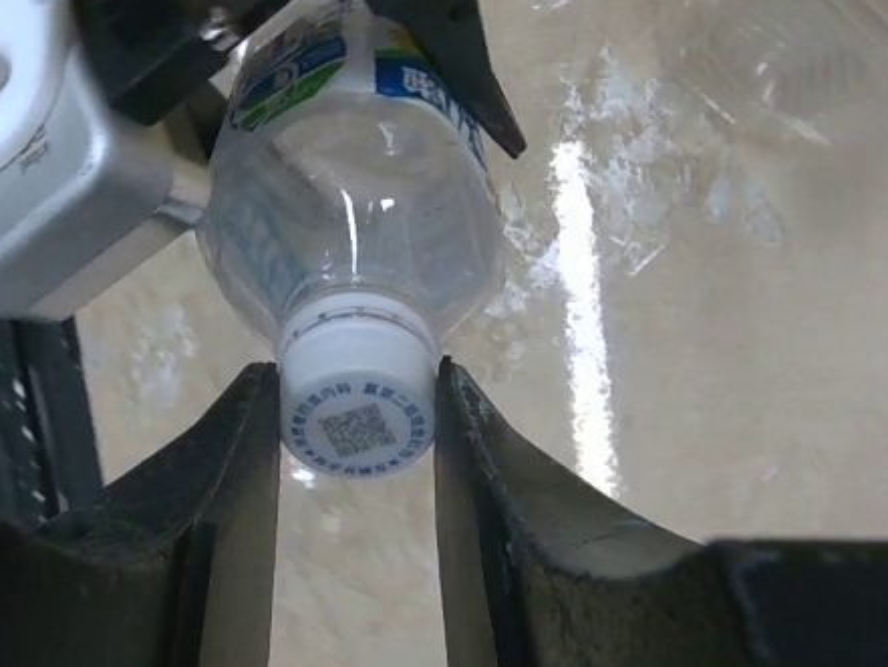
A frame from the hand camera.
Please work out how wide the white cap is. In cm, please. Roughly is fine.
3
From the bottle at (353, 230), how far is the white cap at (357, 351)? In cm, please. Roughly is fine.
3
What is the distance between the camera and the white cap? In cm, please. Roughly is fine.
14
